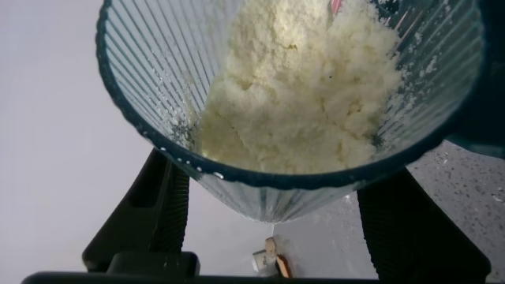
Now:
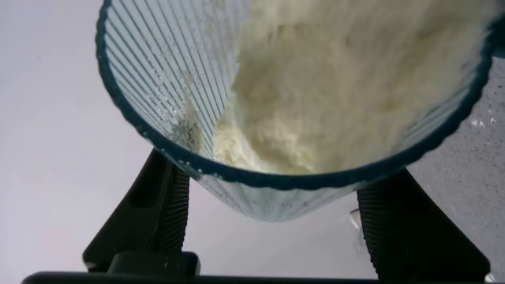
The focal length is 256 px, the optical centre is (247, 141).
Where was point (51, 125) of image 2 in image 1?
out of view
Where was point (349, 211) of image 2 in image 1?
[253, 253]
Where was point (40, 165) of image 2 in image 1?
out of view
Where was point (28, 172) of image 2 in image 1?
out of view
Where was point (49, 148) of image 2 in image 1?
out of view
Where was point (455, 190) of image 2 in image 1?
[356, 249]
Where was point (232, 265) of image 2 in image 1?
out of view
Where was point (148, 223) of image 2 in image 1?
on the gripper
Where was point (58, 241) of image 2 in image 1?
out of view
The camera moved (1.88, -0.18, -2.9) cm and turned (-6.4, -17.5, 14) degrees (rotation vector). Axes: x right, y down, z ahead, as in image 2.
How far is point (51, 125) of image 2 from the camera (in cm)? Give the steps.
Same point in image 1: out of view, so can't triangulate
Estimated depth ≈ 53.0 cm
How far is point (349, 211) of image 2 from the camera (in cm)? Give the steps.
Same point in image 1: (253, 253)
Lens distortion: small
Corrected for the turn = (253, 253) rotated by (6.4, 17.5, -14) degrees = (357, 212)
Disparity in x = 357 - 349 = 8 px, too small to triangulate
Estimated depth ≈ 115.0 cm
